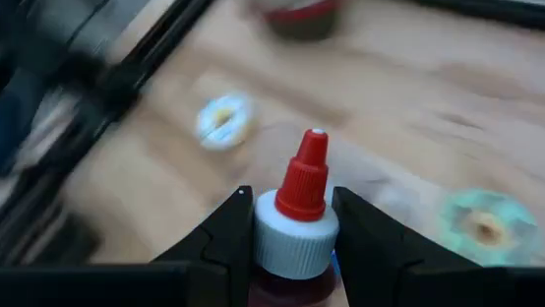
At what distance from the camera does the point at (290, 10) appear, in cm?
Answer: 43
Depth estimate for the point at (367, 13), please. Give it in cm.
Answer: 48
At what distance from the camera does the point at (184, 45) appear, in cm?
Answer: 60
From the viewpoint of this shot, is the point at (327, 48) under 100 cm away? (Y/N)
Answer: Y
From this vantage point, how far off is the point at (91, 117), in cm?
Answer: 57
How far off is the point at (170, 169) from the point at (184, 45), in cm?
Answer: 26
